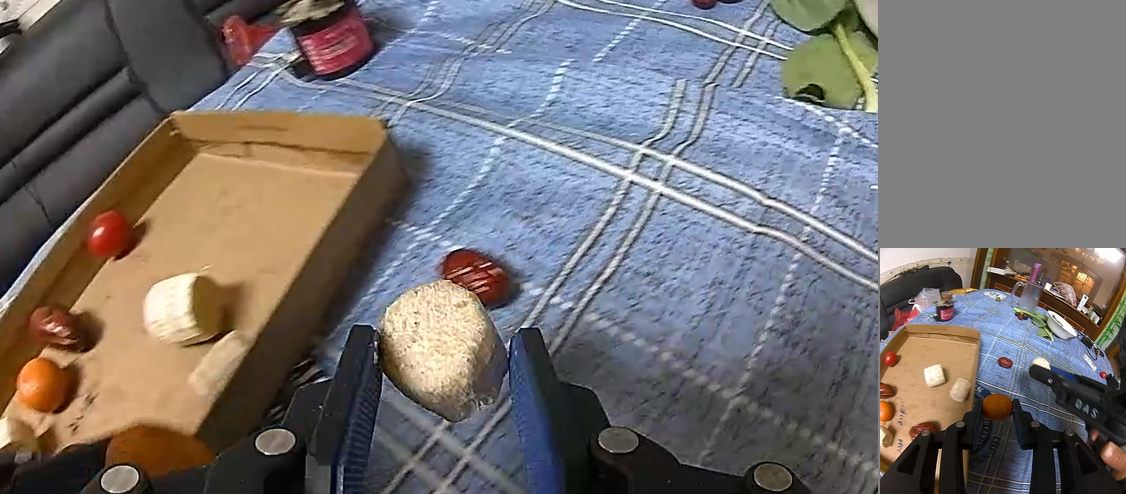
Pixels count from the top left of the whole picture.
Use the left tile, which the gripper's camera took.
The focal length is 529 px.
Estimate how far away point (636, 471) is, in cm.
7.0
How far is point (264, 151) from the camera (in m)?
0.326
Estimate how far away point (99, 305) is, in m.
0.280
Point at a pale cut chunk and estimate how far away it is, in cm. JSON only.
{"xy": [443, 359], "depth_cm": 10.9}
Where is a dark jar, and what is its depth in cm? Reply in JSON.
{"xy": [330, 37], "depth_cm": 36.0}
